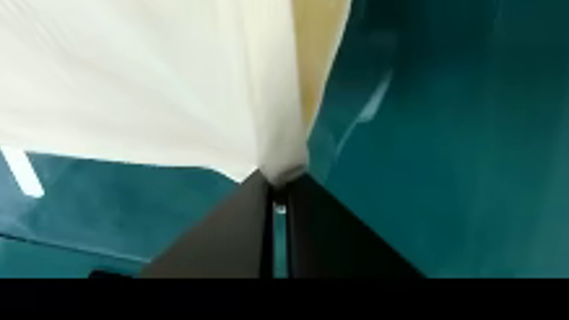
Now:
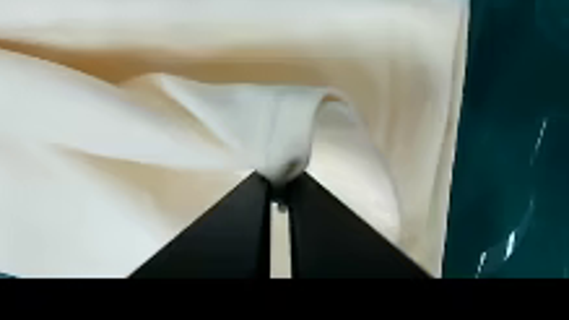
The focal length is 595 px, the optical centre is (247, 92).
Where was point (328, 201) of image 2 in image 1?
on the gripper
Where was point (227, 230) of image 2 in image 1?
on the gripper
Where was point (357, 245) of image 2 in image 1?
on the gripper
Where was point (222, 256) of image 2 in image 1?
on the gripper
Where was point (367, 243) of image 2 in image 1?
on the gripper
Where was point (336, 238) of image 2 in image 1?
on the gripper
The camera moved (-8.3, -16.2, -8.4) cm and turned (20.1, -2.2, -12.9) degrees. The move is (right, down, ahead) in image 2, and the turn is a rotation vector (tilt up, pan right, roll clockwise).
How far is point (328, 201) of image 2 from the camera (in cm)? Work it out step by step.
Match in image 1: it moves with the camera, so can't triangulate
Depth ≈ 14.1 cm
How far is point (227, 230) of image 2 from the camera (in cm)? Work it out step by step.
Match in image 1: it moves with the camera, so can't triangulate
Depth ≈ 12.3 cm
